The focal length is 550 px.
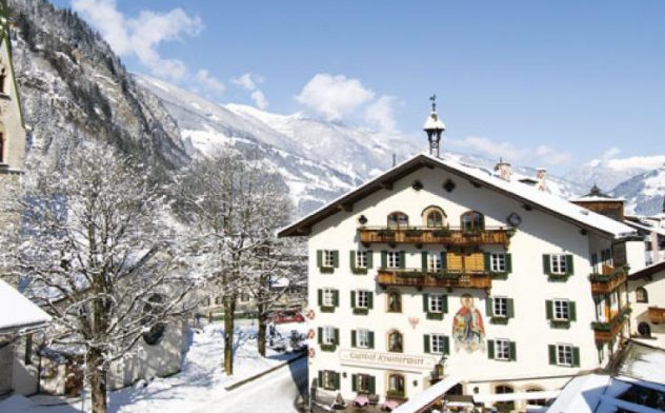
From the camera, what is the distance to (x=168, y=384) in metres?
32.2

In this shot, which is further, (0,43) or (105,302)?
(0,43)

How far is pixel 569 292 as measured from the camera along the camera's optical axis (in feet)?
88.0

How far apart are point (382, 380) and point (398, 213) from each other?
9.39 m

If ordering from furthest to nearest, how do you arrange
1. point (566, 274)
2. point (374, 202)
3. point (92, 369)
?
1. point (374, 202)
2. point (566, 274)
3. point (92, 369)

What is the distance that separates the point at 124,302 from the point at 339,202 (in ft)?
43.1

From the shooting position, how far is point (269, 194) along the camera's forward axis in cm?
3816

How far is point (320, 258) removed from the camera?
3265cm

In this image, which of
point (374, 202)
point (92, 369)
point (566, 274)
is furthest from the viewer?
point (374, 202)

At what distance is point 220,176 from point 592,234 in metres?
22.0

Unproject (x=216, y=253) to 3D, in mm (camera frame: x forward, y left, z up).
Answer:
(32172, 6847, -2757)

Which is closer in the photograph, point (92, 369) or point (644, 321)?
point (92, 369)

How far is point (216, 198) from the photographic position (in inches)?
1397

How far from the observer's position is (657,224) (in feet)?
210

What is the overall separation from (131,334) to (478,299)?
1725cm

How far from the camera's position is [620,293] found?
1301 inches

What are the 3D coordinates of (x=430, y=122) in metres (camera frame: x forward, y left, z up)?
(33.23, -5.92, 5.03)

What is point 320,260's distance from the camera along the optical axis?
3262cm

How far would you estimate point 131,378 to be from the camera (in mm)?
31454

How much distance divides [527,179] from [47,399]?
3454 centimetres

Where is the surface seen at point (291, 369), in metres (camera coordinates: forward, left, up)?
(38.29, 2.85, -11.42)

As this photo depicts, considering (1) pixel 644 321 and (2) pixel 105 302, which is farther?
(1) pixel 644 321

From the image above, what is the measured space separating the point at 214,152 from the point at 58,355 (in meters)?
16.4
